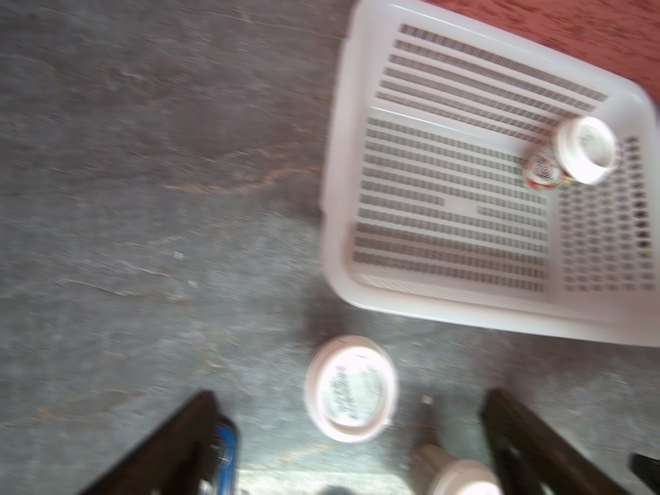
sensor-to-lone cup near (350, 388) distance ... 22 centimetres
